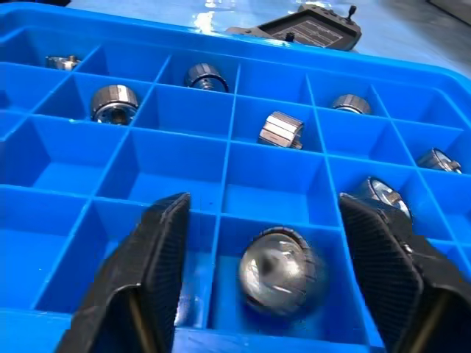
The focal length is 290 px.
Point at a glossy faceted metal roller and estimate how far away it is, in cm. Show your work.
Location: (282, 275)
Edges: (251, 243), (307, 308)
Size in the image = √((307 − 251)² + (308 − 243)²) = 86 px
Actual size ≈ 3.2 cm
Depth = focal length × actual size / size in the image = 290 × 3.2 / 86 = 10.8 cm
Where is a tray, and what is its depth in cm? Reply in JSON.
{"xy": [81, 178], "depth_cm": 17.1}
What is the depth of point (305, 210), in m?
0.175
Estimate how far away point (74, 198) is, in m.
0.125
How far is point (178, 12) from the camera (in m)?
0.415
